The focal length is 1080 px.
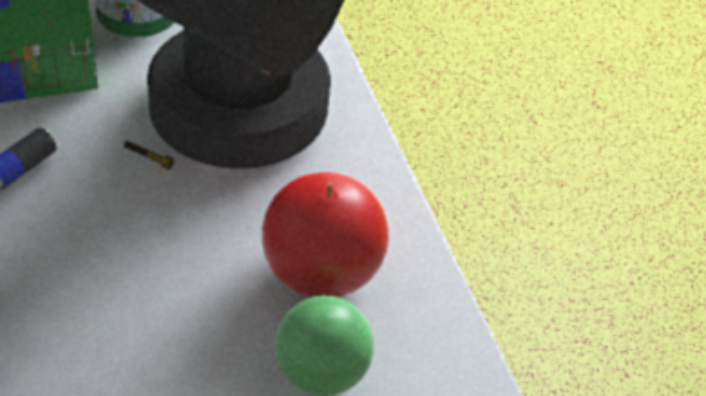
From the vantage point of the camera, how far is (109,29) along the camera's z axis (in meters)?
0.835

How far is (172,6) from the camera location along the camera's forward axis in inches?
26.85

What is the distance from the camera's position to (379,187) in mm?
751

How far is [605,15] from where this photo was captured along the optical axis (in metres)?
2.092

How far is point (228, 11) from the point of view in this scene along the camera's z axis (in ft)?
2.145

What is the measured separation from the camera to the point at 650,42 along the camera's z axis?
2048mm

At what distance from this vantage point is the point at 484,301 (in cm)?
161.1

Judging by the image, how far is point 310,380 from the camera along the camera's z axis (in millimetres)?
604
